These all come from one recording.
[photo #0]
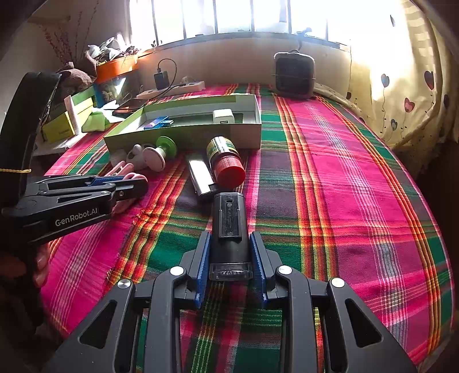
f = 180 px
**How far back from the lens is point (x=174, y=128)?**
approximately 20.6 cm

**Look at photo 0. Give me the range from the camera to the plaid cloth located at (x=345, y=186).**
approximately 16.3 cm

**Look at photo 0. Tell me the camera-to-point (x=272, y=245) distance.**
approximately 12.5 cm

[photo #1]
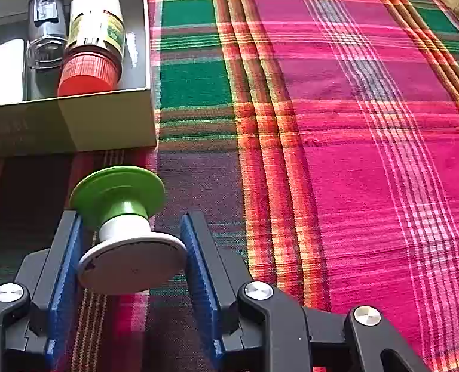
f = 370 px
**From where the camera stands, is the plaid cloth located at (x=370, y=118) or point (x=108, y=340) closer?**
point (x=108, y=340)

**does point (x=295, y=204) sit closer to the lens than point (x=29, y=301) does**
no

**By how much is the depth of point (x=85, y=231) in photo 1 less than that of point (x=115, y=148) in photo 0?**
12.2 cm

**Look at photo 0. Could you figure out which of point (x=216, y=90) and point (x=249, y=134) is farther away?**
point (x=216, y=90)

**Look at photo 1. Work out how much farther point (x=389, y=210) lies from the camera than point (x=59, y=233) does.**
approximately 5.8 cm

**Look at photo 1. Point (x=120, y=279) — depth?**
approximately 10.4 cm

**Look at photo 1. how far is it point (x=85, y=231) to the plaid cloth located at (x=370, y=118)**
approximately 14.8 cm

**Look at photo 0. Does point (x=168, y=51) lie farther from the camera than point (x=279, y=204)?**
yes

